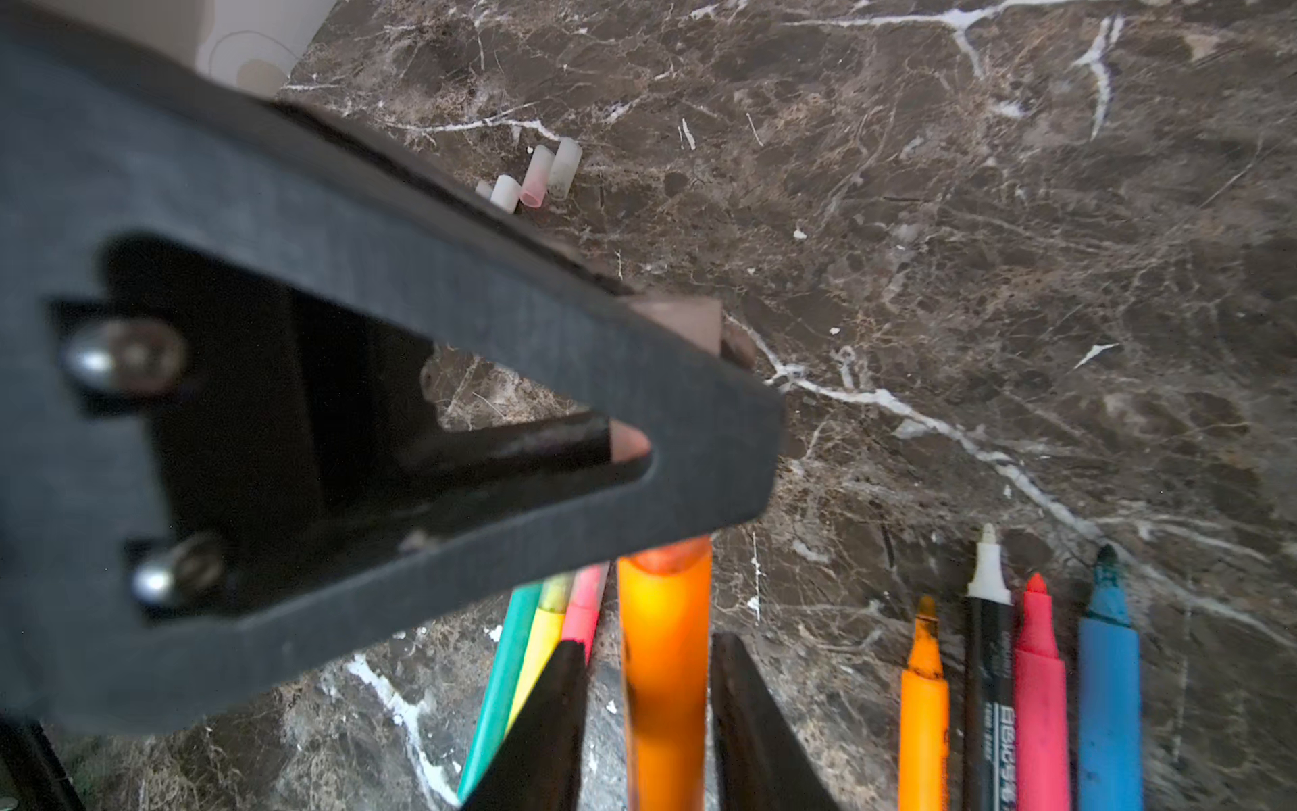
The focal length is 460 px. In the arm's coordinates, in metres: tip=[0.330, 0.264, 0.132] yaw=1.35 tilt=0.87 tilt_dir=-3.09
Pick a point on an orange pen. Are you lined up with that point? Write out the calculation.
Orange pen: at (663, 717)
Where the gripper would land if it went straight down: (648, 662)
Offset right in the picture: about 0.006 m
Offset up in the picture: about -0.006 m
Picture right, in the arm's axes = (cos(yaw), sin(yaw)) = (cos(1.35), sin(1.35)) = (0.219, 0.976)
Picture up, in the arm's axes = (-sin(yaw), cos(yaw)) = (-0.976, 0.219)
Move = offset right * picture right + offset up * picture up = 0.006 * (0.219, 0.976) + (-0.006) * (-0.976, 0.219) = (0.007, 0.005) m
Target = tip + move = (0.330, 0.264) + (0.007, 0.005) = (0.337, 0.269) m
Distance to move = sqrt(0.007^2 + 0.005^2) = 0.009 m
Lined up (within 0.02 m)? 0.009 < 0.02, so yes
